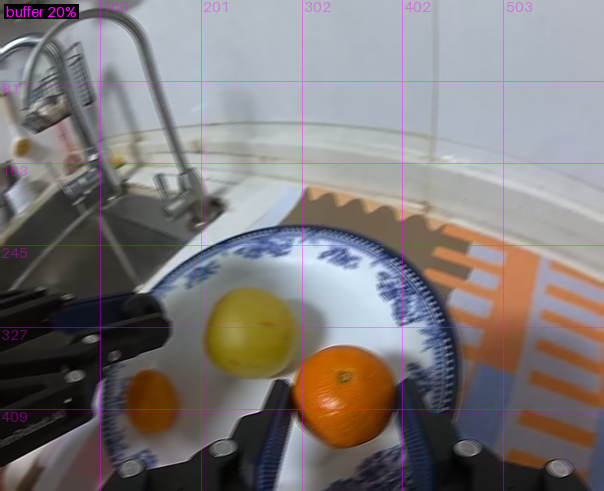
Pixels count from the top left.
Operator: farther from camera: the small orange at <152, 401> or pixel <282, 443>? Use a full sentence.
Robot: Depth comparison of the small orange at <152, 401> and pixel <282, 443>: the farther is the small orange at <152, 401>.
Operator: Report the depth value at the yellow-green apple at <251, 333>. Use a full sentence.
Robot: From where the picture was taken, the yellow-green apple at <251, 333> is about 5.6 in away.
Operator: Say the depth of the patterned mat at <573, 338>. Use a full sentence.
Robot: The distance between the lens and the patterned mat at <573, 338> is 5.5 in.
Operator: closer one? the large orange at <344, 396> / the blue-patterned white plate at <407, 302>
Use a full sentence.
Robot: Comparing the large orange at <344, 396> with the blue-patterned white plate at <407, 302>, the nearer to the camera is the large orange.
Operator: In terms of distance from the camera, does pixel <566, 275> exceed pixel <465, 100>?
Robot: no
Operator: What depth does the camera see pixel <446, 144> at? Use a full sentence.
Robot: In camera coordinates, pixel <446, 144> has a depth of 9.2 in.
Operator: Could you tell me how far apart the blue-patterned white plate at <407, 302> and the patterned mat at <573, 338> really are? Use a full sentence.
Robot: Measured in 3D, the distance from the blue-patterned white plate at <407, 302> to the patterned mat at <573, 338> is 4.5 in.
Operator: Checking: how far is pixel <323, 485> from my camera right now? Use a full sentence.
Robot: Along the camera's viewing axis, pixel <323, 485> is 4.3 in out.
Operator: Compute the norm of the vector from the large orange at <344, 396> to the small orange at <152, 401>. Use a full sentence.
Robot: The actual distance between the large orange at <344, 396> and the small orange at <152, 401> is close to 4.4 in.
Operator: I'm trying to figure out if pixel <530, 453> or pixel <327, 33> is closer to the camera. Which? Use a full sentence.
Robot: Looking at pixel <530, 453> and pixel <327, 33>, what sits nearer the lens is pixel <530, 453>.
